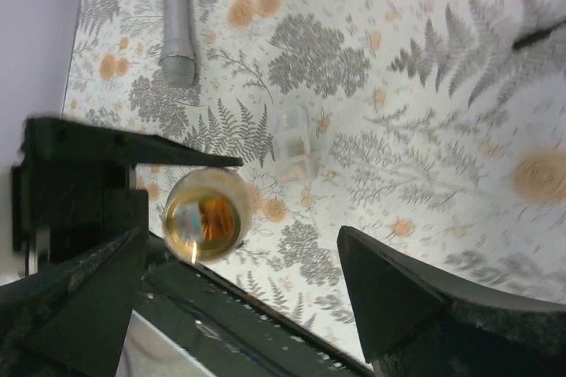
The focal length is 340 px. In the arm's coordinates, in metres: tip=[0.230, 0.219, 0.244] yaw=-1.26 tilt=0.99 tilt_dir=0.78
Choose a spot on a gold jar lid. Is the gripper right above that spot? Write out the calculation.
Gold jar lid: at (201, 214)
Spot straight below the gripper: (378, 203)
Gap right in the picture ~ -0.023 m
Gap up in the picture ~ 0.007 m (measured in the arm's xy plane; from this camera angle, the point appears below the landing spot)
Picture right, in the arm's axes = (cos(yaw), sin(yaw)) = (cos(-1.26), sin(-1.26)) = (0.306, -0.952)
Picture up, in the arm's axes = (-sin(yaw), cos(yaw)) = (0.952, 0.306)
Move = gap right * picture right + gap up * picture up = -0.023 * (0.306, -0.952) + 0.007 * (0.952, 0.306) = (0.000, 0.024) m
New position = tip + move = (0.230, 0.219) + (0.000, 0.024) = (0.230, 0.243) m
Length of the move = sqrt(0.000**2 + 0.024**2) = 0.024 m
Lined up (within 0.02 m)? 0.024 >= 0.02, so no
